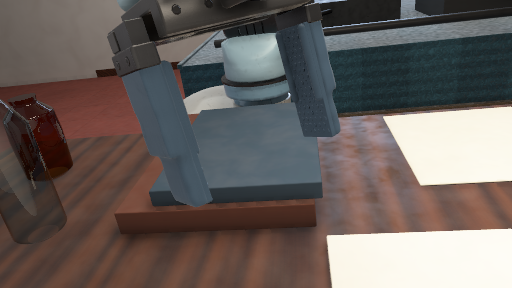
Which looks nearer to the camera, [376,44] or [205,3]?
[205,3]

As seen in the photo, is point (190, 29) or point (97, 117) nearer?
point (190, 29)

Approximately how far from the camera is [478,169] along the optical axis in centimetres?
54.3

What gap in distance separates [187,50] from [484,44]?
3.947m

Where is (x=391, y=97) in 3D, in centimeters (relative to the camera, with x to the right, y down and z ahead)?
(56.5, -19.4, 159.4)

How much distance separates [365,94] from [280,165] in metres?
1.194

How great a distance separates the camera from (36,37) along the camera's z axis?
16.500 feet

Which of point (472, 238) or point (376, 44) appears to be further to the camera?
point (376, 44)

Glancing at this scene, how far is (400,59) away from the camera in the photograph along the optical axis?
1525 millimetres

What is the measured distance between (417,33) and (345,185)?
1333 mm

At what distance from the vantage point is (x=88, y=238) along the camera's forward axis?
514 mm

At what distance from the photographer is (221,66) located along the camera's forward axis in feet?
5.275

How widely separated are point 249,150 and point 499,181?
34.2 centimetres

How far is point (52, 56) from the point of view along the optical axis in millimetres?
5121

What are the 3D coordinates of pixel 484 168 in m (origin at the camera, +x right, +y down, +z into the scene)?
(0.325, 0.035, 0.543)

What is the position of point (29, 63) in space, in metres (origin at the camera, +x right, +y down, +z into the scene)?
(-3.077, -1.093, 5.196)

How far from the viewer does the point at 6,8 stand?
193.01 inches

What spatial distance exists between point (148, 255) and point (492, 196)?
0.439 meters

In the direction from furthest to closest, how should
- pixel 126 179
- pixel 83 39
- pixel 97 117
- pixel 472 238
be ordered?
pixel 83 39, pixel 97 117, pixel 126 179, pixel 472 238

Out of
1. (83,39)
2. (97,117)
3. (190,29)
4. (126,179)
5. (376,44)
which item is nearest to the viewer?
(190,29)

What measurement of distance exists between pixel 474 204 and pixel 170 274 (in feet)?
1.244

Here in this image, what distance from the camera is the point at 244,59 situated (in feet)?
2.868

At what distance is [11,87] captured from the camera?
5.290 m
